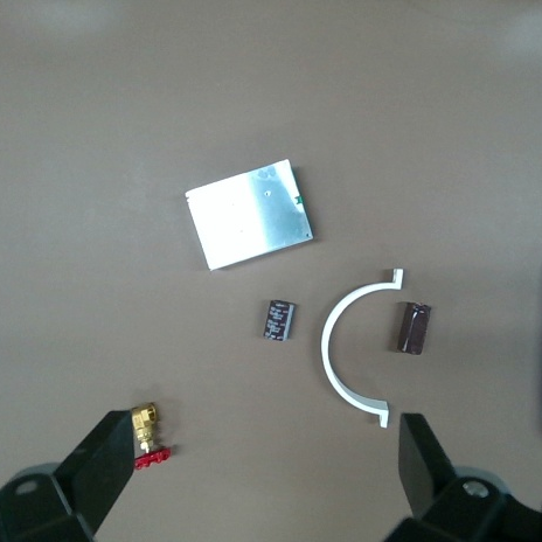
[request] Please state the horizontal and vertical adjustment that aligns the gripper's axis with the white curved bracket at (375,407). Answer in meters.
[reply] 0.11 meters right, 0.15 meters down
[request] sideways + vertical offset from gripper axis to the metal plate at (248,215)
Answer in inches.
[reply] 2 inches left, 4 inches up
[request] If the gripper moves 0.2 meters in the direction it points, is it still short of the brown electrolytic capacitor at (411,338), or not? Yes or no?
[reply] yes
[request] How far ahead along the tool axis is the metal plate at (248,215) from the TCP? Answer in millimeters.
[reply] 384 millimeters
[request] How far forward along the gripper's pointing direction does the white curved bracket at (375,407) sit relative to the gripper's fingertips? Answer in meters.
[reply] 0.39 meters
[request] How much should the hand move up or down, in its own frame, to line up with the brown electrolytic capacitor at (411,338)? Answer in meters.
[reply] 0.06 meters down
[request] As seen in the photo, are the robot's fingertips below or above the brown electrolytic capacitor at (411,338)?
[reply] below
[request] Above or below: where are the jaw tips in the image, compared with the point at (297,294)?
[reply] below
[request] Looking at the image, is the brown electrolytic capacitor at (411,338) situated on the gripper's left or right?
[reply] right
